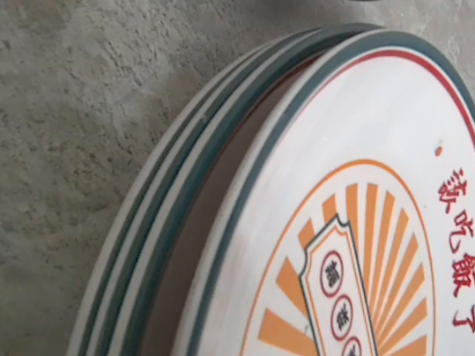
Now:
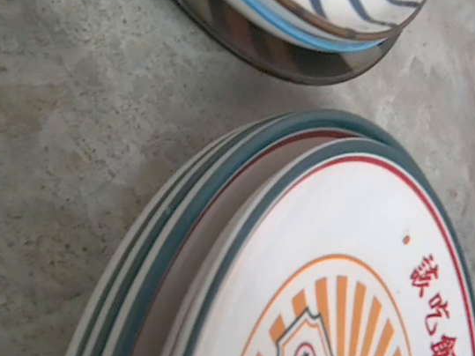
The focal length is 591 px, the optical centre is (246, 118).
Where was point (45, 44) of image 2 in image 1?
out of view
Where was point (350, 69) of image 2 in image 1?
out of view
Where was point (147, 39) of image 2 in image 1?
out of view
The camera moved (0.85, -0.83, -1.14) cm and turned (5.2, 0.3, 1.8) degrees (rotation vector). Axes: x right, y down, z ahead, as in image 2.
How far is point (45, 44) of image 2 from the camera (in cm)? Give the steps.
In image 1: out of view, so can't triangulate
Estimated depth ≈ 15.0 cm
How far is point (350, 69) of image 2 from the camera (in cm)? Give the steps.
In image 1: out of view, so can't triangulate
Estimated depth ≈ 21.6 cm
